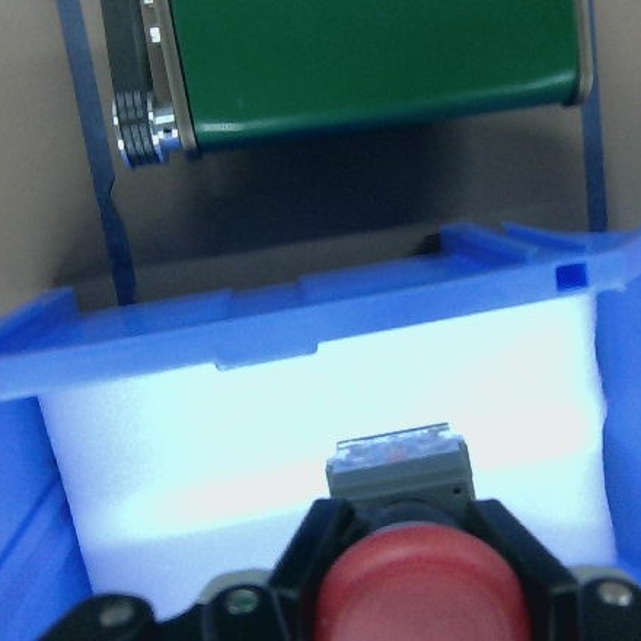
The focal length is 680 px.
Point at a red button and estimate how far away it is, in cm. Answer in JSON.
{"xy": [415, 581], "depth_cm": 11.6}
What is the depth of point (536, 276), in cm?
20.3
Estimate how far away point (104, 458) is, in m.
0.31
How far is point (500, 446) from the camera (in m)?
0.33
